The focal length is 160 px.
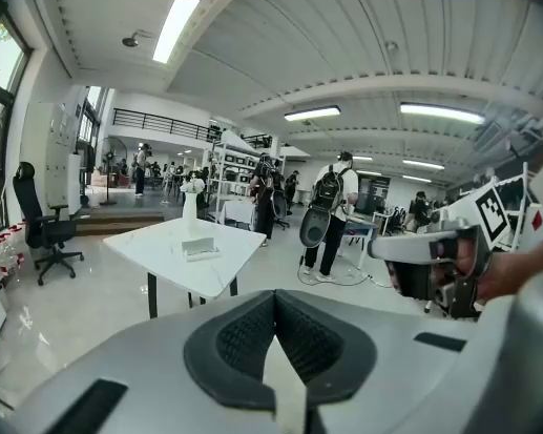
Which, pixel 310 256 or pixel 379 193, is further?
pixel 379 193

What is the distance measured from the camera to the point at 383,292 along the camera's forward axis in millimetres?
1774

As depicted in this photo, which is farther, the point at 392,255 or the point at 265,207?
the point at 265,207

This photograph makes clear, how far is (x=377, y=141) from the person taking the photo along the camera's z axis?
391.7cm

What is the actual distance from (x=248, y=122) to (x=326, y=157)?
2746 millimetres

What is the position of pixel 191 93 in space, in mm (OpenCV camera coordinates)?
(-1742, -2688, 2693)

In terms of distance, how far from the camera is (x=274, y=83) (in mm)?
2337

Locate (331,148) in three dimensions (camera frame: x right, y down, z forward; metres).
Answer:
(2.113, -2.421, 5.128)

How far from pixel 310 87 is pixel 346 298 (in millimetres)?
3319

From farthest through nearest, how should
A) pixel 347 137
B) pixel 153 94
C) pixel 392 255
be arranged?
pixel 347 137, pixel 153 94, pixel 392 255

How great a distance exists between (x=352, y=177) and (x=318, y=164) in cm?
377.1

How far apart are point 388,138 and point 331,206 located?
3344mm

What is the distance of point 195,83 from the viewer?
92.58 inches

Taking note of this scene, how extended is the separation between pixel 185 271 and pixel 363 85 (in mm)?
2967

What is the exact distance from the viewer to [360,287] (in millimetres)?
1877

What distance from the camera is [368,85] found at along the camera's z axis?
1.675 metres

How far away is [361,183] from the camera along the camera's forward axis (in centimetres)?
525.0

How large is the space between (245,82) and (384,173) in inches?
206.49

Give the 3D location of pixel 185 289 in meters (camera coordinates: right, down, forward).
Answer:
(-0.291, 0.245, 0.471)

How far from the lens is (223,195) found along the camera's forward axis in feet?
11.442

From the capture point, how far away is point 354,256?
287.2 cm

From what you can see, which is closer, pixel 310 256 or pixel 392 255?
pixel 392 255

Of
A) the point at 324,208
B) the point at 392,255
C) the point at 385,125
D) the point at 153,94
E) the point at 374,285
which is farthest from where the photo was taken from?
the point at 385,125
